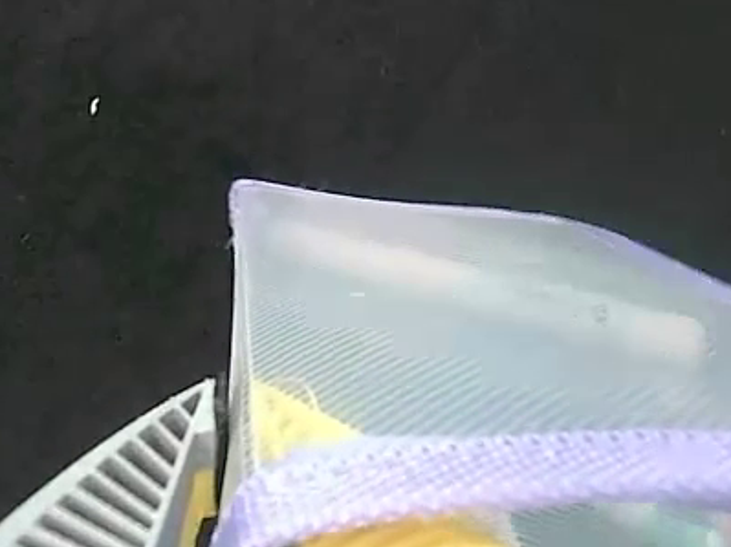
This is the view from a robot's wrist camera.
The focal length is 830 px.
The camera is separated from the spot at pixel (567, 269) by 294 mm.
Between the spot at pixel (381, 238) and the spot at pixel (579, 48), the one lying at greater depth is the spot at pixel (579, 48).
Taking depth into account, the spot at pixel (517, 244) and the spot at pixel (270, 231) are 88 mm apart.
The 3D distance between the spot at pixel (381, 238) and the spot at pixel (231, 273) comes to 53 mm.
The photo places the spot at pixel (231, 273) at a depth of 282 mm.
Measured from the camera, the spot at pixel (116, 75) is 289 mm away.
The depth of the spot at pixel (270, 231) is 275 mm.
